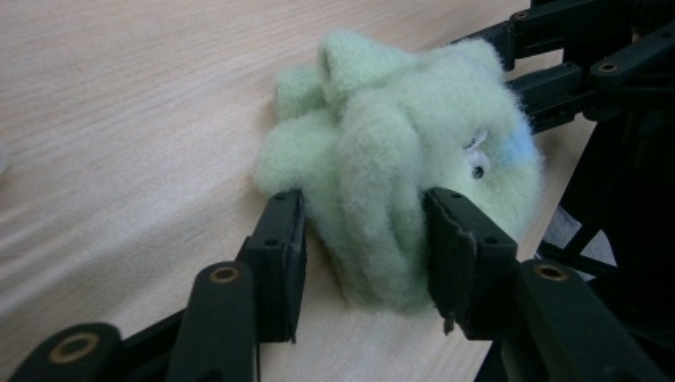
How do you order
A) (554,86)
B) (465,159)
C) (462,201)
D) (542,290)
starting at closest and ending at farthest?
(542,290)
(462,201)
(465,159)
(554,86)

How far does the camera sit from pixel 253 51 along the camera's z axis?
0.133 metres

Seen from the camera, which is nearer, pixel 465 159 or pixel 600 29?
pixel 465 159

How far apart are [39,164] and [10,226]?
1.7cm

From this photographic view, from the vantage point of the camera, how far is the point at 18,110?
89mm

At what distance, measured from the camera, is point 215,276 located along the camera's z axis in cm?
6.6

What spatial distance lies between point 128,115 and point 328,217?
6.7 centimetres

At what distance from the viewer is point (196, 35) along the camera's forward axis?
12.3 cm

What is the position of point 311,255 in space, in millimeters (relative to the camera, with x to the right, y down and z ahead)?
(-9, 21, 114)

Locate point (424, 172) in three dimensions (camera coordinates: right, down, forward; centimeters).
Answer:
(2.2, -0.5, 8.9)

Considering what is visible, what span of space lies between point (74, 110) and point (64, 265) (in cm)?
4.3

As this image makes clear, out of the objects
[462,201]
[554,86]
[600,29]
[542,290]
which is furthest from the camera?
[600,29]

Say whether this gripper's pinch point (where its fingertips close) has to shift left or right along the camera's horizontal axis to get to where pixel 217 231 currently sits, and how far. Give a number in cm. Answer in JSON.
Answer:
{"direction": "left", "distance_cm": 4.5}

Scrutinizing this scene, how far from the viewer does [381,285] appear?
9.6 cm

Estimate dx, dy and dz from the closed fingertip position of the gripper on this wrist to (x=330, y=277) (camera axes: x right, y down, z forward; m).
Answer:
(-0.012, 0.021, 0.000)

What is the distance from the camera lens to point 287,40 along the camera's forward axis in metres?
0.144

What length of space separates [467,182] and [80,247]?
10.4cm

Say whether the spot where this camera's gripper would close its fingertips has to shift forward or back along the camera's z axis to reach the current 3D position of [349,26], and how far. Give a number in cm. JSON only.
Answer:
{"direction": "forward", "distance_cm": 5.2}

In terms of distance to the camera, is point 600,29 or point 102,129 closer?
point 102,129

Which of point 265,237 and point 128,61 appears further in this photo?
point 128,61

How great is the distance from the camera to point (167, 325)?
2.50 inches

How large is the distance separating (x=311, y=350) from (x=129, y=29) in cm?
11.7

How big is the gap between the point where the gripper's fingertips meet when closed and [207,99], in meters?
0.066

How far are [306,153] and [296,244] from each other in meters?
0.031

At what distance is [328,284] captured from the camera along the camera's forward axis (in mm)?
113

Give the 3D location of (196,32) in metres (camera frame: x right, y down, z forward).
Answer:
(-0.051, -0.057, 0.124)

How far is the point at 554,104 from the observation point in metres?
0.130
